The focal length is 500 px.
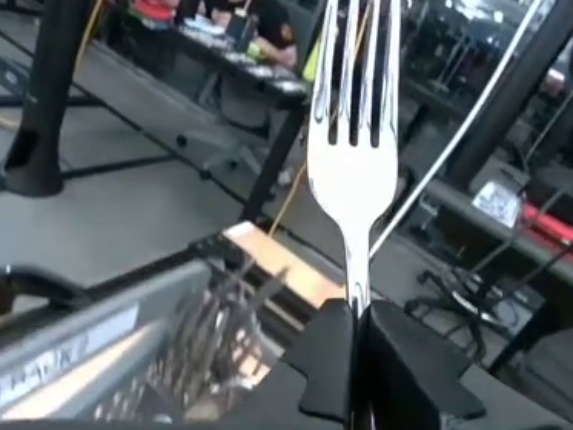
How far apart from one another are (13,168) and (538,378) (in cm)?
216.7

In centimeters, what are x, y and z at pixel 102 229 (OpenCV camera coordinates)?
(-76.4, 6.2, 207.8)

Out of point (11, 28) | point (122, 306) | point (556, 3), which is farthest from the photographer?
point (11, 28)

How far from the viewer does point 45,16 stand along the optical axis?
1.838m

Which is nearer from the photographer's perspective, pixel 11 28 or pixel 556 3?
pixel 556 3

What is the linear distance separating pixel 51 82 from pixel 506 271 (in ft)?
5.979

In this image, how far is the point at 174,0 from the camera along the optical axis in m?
2.277

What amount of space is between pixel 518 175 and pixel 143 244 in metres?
1.574

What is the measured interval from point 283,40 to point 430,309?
60.06 inches

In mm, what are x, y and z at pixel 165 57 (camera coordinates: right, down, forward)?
(-882, -1145, 3694)

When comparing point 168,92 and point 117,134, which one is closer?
point 117,134

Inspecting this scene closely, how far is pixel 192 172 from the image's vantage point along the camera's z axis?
292.0 centimetres

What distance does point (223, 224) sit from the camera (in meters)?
2.555

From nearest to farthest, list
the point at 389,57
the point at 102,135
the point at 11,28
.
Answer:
the point at 389,57
the point at 102,135
the point at 11,28

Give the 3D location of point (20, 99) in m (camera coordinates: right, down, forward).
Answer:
(-1.440, -0.627, 2.745)

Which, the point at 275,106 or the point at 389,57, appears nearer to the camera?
the point at 389,57

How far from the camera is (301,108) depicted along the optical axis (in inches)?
80.71

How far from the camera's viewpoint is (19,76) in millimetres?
2892

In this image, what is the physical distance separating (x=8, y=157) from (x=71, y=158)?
38.0cm

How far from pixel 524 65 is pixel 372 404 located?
766mm

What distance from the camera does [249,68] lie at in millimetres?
1963

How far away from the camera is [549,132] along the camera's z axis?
106.68 inches

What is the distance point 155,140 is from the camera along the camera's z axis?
3033mm
